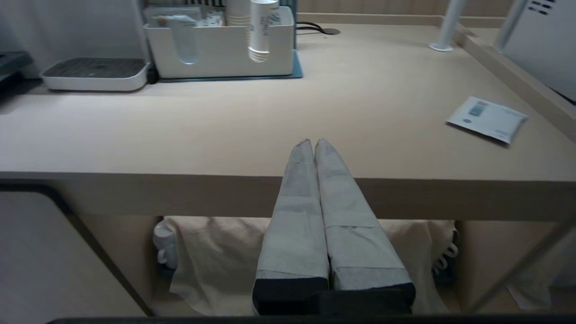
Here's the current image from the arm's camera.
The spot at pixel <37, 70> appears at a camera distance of 58.6 centimeters.
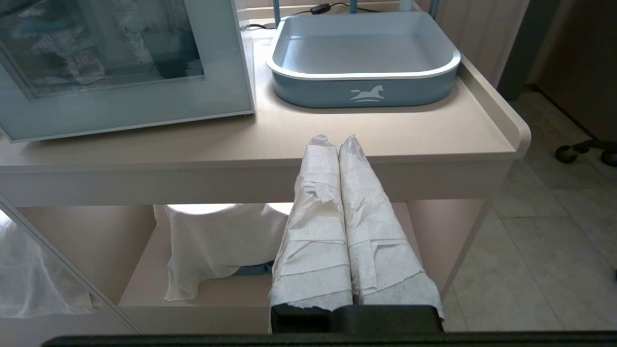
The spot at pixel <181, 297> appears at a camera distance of 81.2 centimeters.
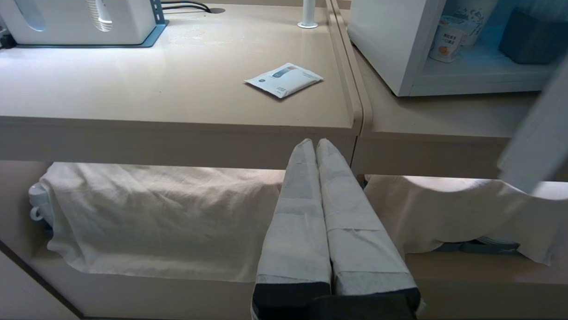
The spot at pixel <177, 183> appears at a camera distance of 80.7 centimeters.
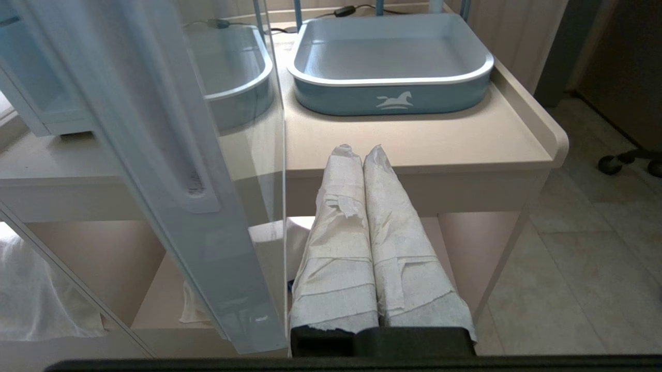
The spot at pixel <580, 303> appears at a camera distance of 120.8 centimeters.
